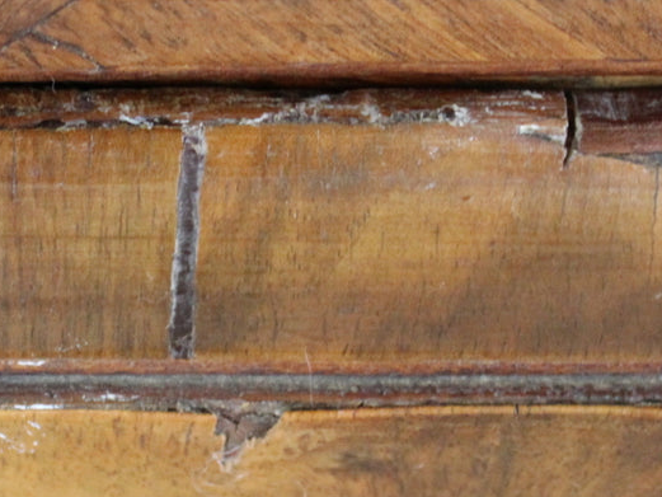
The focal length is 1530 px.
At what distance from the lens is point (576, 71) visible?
1.42 feet

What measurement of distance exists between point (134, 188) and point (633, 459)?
0.16m

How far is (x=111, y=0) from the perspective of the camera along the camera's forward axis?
402mm

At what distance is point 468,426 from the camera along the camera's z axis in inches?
16.6

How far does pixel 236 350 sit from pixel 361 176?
6 cm

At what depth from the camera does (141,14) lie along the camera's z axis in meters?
0.41

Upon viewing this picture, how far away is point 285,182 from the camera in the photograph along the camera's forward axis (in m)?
0.41

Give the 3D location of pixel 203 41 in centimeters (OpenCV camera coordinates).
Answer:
(-3, -6, 41)

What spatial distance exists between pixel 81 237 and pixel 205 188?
36mm

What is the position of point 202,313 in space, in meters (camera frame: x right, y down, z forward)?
(-0.03, 0.02, 0.41)

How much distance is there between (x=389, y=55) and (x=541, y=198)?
6 centimetres

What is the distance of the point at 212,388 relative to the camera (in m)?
0.41

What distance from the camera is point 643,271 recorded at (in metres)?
0.42

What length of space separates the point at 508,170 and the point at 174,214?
91 millimetres

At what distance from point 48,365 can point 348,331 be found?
3.2 inches

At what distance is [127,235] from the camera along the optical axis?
0.41m

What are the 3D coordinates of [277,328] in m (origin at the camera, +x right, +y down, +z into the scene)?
(-0.01, 0.02, 0.41)

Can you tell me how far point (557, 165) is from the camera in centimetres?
42
